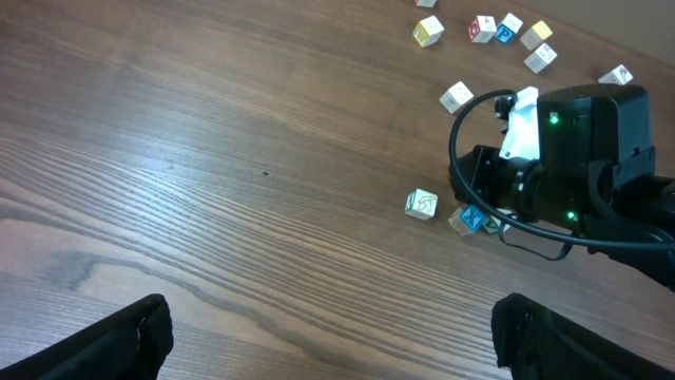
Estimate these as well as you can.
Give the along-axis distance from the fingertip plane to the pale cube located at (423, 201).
32.0 centimetres
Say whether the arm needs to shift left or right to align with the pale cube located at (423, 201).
right
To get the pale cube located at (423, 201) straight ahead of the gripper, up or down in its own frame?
down
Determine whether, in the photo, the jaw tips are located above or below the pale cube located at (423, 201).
below
